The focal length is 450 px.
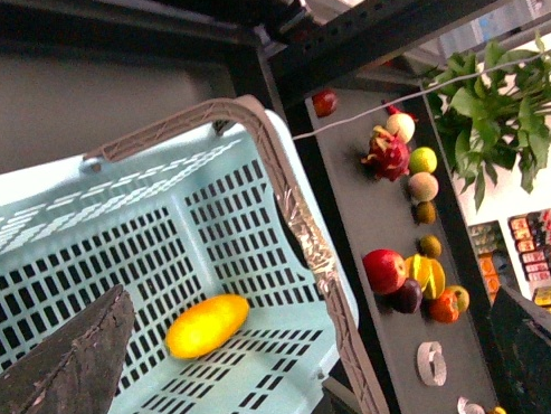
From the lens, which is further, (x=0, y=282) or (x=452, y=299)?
(x=452, y=299)

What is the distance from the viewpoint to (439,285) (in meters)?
1.188

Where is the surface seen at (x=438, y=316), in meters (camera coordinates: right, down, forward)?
(0.439, 0.294, 1.203)

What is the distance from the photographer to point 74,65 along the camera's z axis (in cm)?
55.9

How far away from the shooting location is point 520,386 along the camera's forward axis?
0.298 feet

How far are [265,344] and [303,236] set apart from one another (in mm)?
301

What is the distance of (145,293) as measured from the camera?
0.558 meters

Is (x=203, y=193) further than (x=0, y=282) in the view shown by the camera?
Yes

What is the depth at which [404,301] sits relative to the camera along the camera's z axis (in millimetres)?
1020

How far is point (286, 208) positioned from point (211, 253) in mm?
350

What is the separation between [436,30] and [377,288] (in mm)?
530

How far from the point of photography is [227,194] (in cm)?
58.5

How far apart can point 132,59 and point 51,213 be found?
0.337 metres

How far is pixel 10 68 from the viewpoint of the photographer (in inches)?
19.40

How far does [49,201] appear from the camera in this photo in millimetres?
331

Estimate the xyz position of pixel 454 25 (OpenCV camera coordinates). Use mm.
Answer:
(263, -267, 664)

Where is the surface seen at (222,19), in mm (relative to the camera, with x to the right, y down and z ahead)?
(-84, -300, 716)

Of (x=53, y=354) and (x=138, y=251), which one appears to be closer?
(x=53, y=354)

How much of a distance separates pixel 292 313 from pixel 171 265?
174mm

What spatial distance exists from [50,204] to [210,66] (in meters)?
0.504

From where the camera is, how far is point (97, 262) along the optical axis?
521 millimetres

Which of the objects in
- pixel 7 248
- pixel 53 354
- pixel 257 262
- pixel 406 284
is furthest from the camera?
pixel 406 284

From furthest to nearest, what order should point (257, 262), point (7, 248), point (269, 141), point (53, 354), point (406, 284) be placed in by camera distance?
1. point (406, 284)
2. point (257, 262)
3. point (7, 248)
4. point (269, 141)
5. point (53, 354)
